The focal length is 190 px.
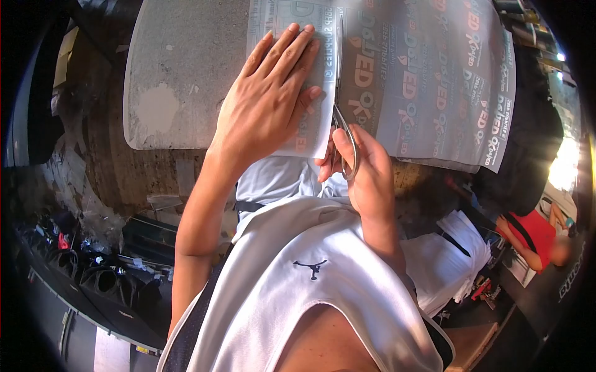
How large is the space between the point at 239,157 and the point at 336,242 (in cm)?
23.9

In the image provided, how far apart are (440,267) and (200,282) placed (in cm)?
92.4

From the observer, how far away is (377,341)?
152mm

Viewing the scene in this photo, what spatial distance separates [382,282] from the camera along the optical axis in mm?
242

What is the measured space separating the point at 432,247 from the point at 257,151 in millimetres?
988

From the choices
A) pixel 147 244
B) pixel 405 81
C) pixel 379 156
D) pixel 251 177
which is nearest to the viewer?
pixel 379 156

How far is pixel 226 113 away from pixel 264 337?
10.43 inches

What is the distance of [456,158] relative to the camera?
1.141ft

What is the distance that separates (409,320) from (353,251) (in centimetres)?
16.1

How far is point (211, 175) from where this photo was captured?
0.22m

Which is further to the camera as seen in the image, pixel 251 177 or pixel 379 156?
pixel 251 177

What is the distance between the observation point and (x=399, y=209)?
1419mm

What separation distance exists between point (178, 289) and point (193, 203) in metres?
0.15

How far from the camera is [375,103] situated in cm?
26.3

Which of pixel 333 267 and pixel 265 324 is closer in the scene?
pixel 265 324

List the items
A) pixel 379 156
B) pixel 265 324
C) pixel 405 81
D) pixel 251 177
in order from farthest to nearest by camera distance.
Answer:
1. pixel 251 177
2. pixel 405 81
3. pixel 379 156
4. pixel 265 324

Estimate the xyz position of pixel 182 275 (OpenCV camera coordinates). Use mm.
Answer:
(-198, 159, 256)

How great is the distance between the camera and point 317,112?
237 mm

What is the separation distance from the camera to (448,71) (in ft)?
0.84

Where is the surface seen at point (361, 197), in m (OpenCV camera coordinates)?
(0.076, 0.019, 0.225)

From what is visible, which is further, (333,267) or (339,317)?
(333,267)

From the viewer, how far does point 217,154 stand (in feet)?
0.69

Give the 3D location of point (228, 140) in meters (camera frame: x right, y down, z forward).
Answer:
(-0.081, -0.047, 0.207)
